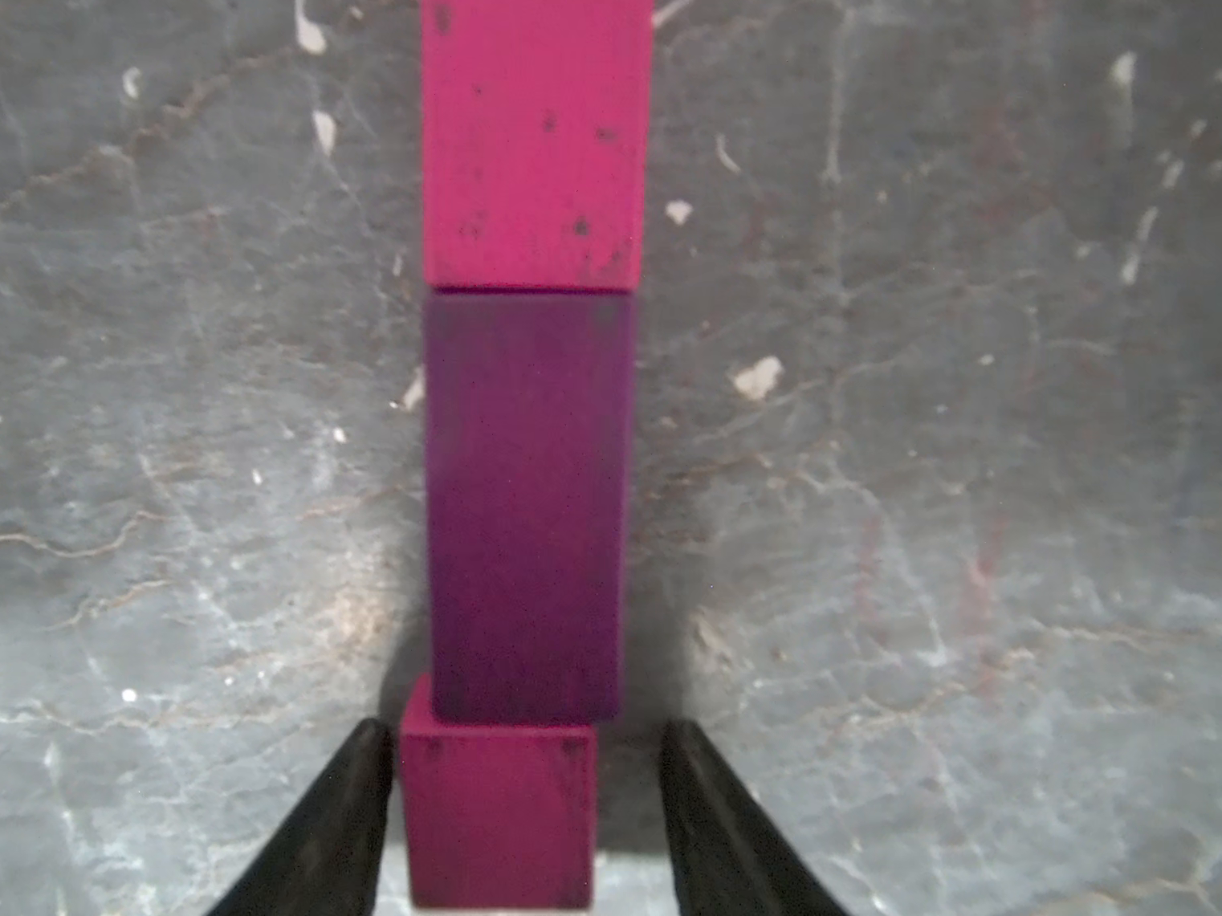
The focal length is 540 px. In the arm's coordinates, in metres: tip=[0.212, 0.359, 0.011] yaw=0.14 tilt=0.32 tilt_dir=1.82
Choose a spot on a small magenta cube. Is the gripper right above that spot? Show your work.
Small magenta cube: pixel (498, 821)
Going straight down, the gripper lands at: (535, 743)
Offset right in the image: about -0.006 m
Offset up in the image: about -0.003 m
Image right, in the arm's axes = (cos(yaw), sin(yaw)) = (cos(0.14), sin(0.14)) = (0.990, 0.140)
Image up, in the arm's axes = (-sin(yaw), cos(yaw)) = (-0.140, 0.990)
Move = offset right * image right + offset up * image up = -0.006 * (0.990, 0.140) + (-0.003) * (-0.140, 0.990) = (-0.006, -0.004) m
New position = tip + move = (0.212, 0.359) + (-0.006, -0.004) = (0.206, 0.355) m
Length of the move = sqrt((-0.006)^2 + (-0.004)^2) = 0.007 m
Lined up (within 0.02 m)? 0.007 < 0.02, so yes
